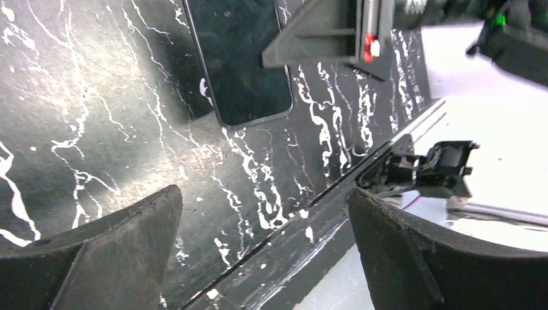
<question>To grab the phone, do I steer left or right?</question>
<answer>Left.</answer>
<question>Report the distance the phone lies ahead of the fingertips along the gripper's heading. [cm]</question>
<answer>14.6 centimetres.</answer>
